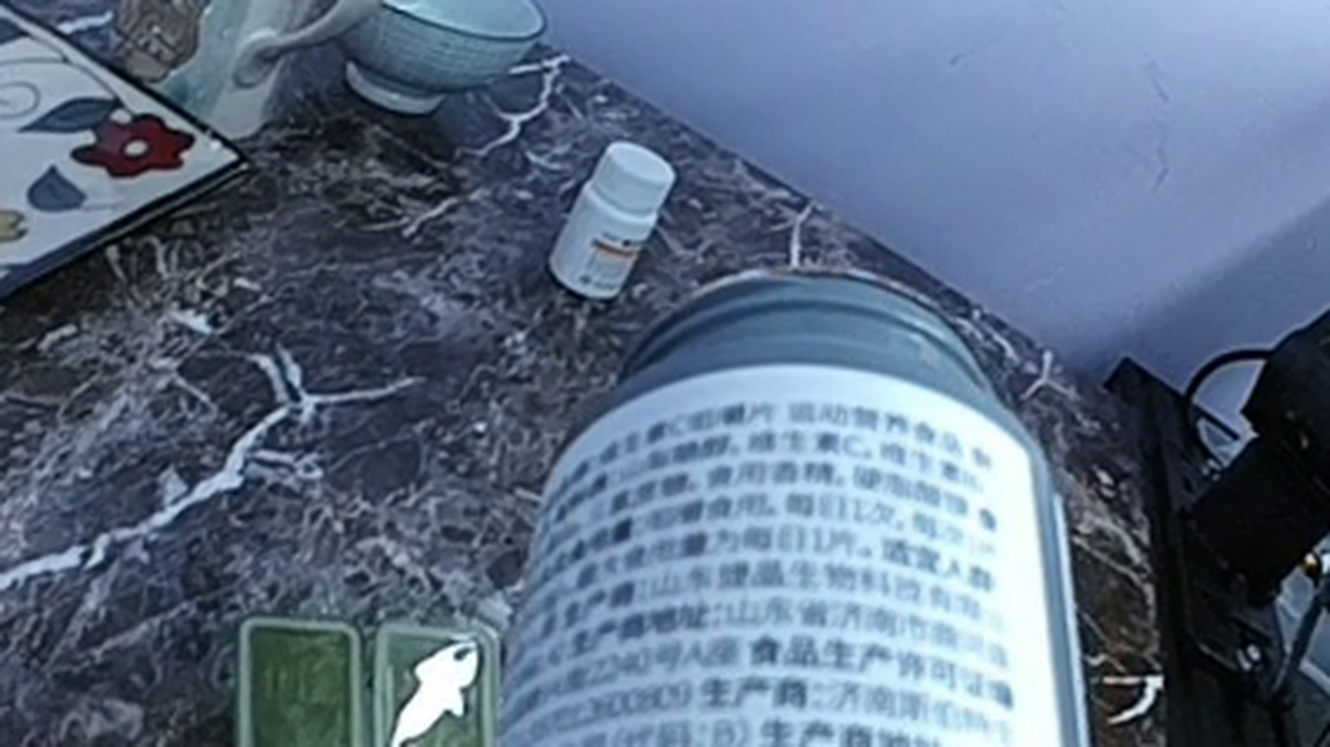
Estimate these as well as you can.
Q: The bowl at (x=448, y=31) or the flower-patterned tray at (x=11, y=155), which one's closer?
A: flower-patterned tray
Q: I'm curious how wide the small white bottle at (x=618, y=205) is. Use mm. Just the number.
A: 32
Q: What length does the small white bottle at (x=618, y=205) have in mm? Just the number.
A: 63
